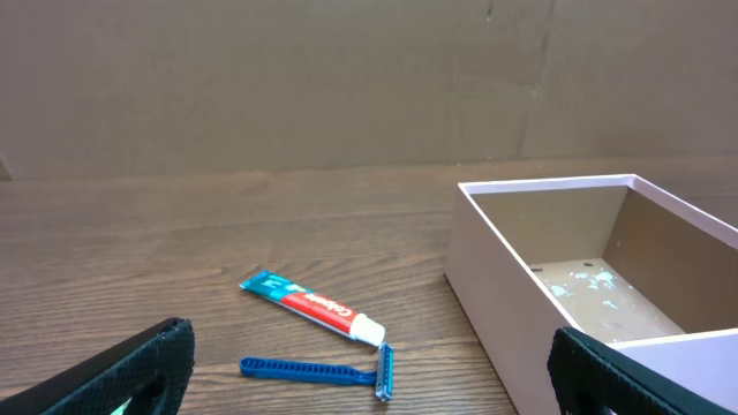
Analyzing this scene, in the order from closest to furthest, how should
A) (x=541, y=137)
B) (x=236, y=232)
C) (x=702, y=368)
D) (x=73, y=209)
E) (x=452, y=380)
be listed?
(x=702, y=368) → (x=452, y=380) → (x=236, y=232) → (x=73, y=209) → (x=541, y=137)

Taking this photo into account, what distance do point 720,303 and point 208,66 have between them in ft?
2.007

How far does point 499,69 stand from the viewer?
58.0cm

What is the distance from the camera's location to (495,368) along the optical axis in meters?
0.288

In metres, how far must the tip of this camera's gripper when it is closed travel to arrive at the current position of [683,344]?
0.186

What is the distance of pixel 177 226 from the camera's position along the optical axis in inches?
17.91

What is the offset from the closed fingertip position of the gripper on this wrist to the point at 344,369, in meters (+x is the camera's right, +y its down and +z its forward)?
(-0.018, 0.085, 0.180)

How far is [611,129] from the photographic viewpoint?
26.04 inches

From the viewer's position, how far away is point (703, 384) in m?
0.210

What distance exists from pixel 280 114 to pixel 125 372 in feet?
1.741

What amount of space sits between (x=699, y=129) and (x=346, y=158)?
656 mm

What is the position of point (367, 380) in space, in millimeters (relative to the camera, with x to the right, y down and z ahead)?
(-2, 125, 271)

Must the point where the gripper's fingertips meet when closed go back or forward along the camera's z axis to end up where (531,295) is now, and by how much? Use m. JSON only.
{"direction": "forward", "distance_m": 0.133}

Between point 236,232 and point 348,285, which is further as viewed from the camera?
point 236,232

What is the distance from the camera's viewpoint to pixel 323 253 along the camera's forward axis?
41.4 centimetres

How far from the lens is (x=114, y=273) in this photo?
0.375 meters

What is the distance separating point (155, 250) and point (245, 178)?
0.641 feet

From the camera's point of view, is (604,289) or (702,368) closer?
(702,368)

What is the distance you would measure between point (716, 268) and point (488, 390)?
0.679 ft

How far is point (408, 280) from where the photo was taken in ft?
1.239

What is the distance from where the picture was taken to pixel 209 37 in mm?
499

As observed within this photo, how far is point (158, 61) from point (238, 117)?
122mm

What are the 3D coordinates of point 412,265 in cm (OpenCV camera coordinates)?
(4.5, 6.1, 39.9)

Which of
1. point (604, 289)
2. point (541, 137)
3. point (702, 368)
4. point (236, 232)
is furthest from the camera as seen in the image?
point (541, 137)

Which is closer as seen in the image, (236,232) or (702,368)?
(702,368)

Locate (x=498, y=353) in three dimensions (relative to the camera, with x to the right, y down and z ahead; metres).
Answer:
(0.095, 0.107, 0.276)

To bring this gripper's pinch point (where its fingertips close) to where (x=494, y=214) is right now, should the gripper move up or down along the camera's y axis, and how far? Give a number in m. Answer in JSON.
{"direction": "up", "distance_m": 0.028}
